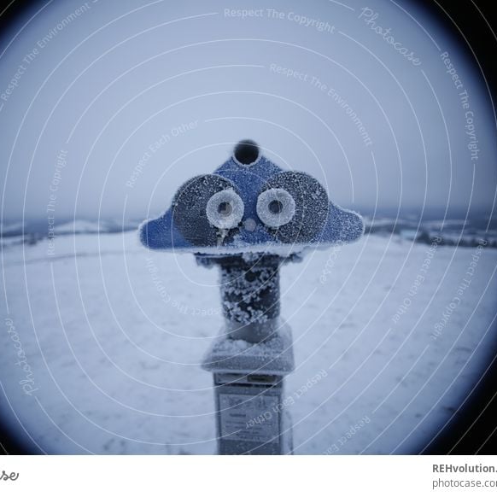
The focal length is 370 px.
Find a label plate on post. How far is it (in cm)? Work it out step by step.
Pixel: (249, 418)
Edges: (219, 413), (279, 421)
Size in the image = sqrt((279 - 219)**2 + (421 - 413)**2) = 61 px
Real size ~ 7.3 cm
Depth = focal length * real size / size in the image = 370 * 7.3 / 61 = 44.3 cm
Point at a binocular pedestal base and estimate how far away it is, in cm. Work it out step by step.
Pixel: (252, 393)
Edges: (250, 343), (254, 453)
Size in the image = sqrt((254 - 250)**2 + (453 - 343)**2) = 110 px
Real size ~ 13.0 cm
Depth = focal length * real size / size in the image = 370 * 13.0 / 110 = 43.7 cm
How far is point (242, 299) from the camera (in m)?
0.436
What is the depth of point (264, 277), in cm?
42.9
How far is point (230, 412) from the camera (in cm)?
45.2
